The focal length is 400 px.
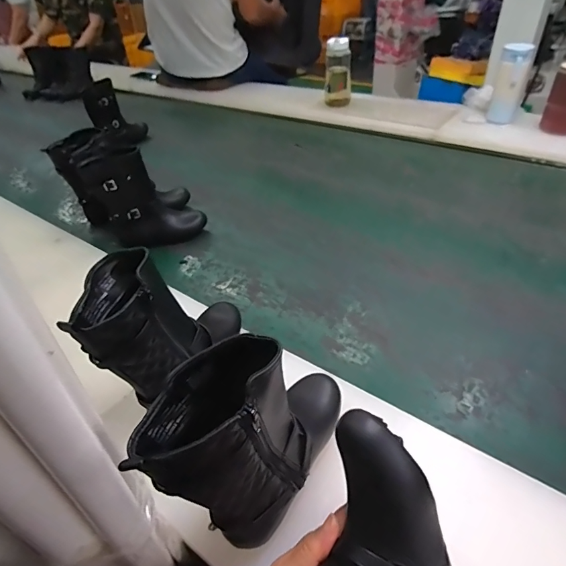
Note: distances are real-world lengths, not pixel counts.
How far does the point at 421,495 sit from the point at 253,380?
14.7 centimetres

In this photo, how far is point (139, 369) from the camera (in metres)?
0.38

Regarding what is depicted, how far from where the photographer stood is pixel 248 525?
332 mm

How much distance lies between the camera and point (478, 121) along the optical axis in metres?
1.14

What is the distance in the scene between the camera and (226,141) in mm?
1341

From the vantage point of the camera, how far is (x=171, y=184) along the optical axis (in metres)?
1.09

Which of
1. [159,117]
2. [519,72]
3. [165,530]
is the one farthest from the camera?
[159,117]

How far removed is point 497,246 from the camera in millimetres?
781

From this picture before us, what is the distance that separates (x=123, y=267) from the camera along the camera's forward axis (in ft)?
1.37

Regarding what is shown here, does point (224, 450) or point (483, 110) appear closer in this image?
point (224, 450)

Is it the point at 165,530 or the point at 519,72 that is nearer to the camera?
the point at 165,530

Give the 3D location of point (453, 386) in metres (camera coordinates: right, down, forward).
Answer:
(0.229, 0.139, 0.540)

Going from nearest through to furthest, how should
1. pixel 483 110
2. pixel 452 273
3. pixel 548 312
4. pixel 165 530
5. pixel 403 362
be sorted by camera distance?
1. pixel 165 530
2. pixel 403 362
3. pixel 548 312
4. pixel 452 273
5. pixel 483 110

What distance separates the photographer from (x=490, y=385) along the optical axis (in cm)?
53.6

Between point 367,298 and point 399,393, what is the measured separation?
0.20 meters

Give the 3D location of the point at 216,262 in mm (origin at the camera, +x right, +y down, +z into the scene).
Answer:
(-132, -40, 794)

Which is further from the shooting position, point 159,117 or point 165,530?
point 159,117

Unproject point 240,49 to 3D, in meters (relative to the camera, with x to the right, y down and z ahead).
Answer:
(-0.170, -0.932, 1.611)

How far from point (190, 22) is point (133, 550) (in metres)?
1.67

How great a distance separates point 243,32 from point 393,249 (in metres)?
1.26

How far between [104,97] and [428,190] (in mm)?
954

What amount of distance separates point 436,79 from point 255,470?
1.49m

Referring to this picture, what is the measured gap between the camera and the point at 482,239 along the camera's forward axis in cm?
80.1
